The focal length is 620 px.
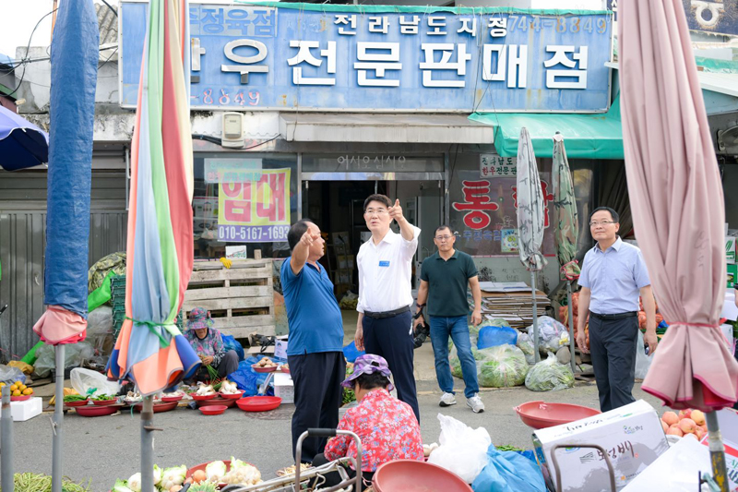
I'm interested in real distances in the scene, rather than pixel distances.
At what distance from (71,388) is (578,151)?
768 cm

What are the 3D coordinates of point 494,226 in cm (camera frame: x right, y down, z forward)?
(211, -32, 1043)

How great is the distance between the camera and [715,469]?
8.17 feet

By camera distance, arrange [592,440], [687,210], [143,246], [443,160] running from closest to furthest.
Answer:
[687,210]
[143,246]
[592,440]
[443,160]

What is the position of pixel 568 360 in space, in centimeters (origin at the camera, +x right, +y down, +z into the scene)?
(274, 157, 852)

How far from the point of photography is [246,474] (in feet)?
12.8

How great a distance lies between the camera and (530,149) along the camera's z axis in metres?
8.13

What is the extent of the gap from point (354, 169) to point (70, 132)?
6.65m

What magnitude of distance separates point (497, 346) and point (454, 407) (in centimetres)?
159

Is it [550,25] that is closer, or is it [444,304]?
[444,304]

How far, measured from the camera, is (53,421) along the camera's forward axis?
3.54 metres

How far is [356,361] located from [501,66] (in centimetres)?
742

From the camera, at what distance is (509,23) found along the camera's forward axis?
403 inches

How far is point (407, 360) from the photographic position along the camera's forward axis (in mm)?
5480

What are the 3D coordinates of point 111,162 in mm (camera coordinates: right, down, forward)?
(-4058, -1307, 9789)

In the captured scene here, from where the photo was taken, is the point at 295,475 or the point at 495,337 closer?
the point at 295,475

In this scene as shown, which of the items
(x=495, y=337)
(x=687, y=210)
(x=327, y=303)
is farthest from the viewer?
(x=495, y=337)

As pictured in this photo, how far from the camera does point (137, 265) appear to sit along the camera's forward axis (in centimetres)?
300

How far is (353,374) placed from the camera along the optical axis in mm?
4098

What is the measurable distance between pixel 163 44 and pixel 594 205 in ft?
29.8

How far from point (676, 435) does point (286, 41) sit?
25.7 feet

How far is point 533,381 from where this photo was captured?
7.69m

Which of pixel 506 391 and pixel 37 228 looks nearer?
pixel 506 391
